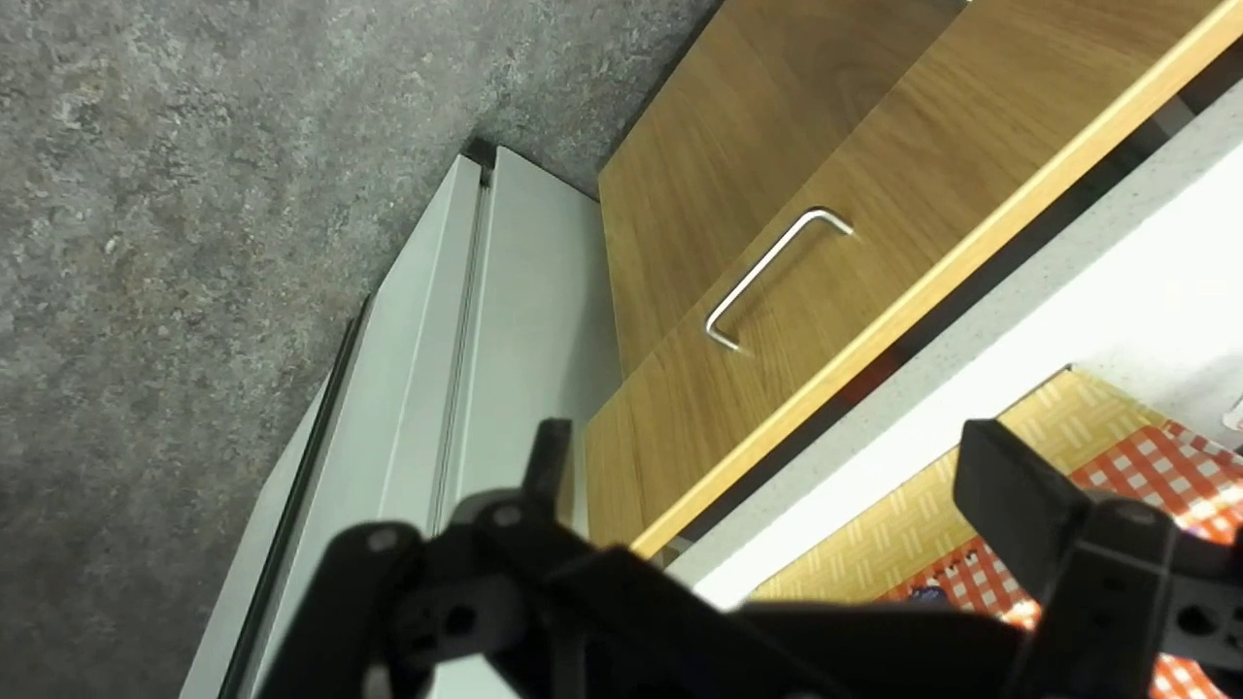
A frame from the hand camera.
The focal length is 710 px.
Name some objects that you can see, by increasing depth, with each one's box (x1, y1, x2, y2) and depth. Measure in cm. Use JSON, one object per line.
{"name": "red checkered cloth", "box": [882, 421, 1243, 699], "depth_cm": 28.1}
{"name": "woven bamboo tray", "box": [752, 369, 1166, 603], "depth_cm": 33.8}
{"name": "wooden drawer", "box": [586, 0, 1243, 555], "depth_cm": 35.8}
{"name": "wooden drawer", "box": [599, 0, 961, 374], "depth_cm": 72.8}
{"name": "white refrigerator", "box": [181, 149, 622, 699], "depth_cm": 77.6}

